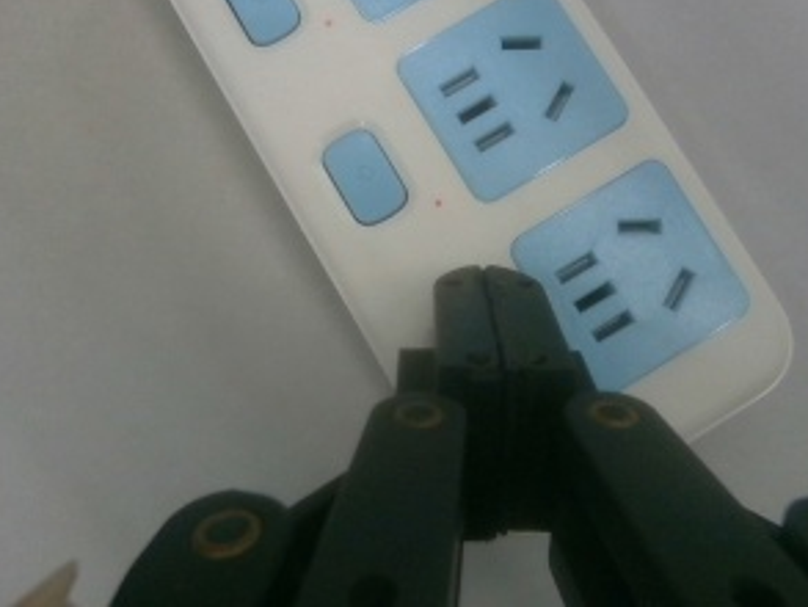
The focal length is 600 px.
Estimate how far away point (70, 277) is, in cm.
14.3
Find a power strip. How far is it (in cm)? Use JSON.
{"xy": [439, 125], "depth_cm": 11.4}
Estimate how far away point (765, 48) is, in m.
0.14
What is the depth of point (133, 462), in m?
0.14
